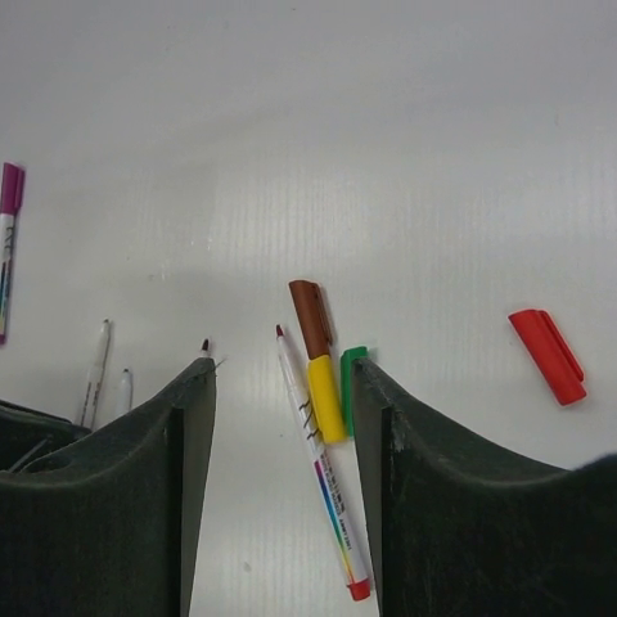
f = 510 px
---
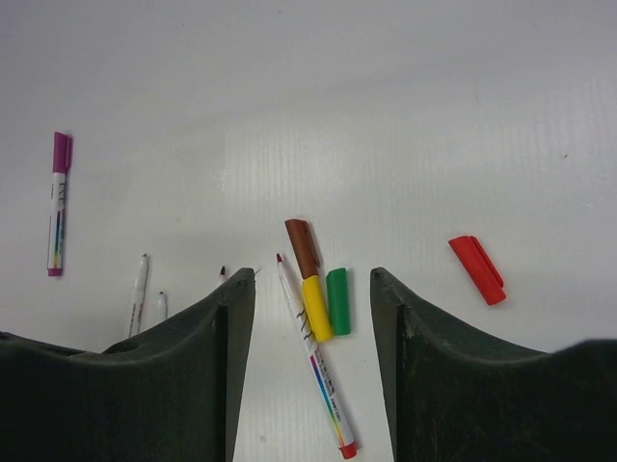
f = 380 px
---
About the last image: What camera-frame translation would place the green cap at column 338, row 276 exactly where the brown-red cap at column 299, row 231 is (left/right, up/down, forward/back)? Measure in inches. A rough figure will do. Left 1 inch, up 1 inch, forward 1 inch
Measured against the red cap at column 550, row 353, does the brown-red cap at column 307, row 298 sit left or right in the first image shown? Left
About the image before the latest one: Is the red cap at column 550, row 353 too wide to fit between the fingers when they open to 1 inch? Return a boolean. False
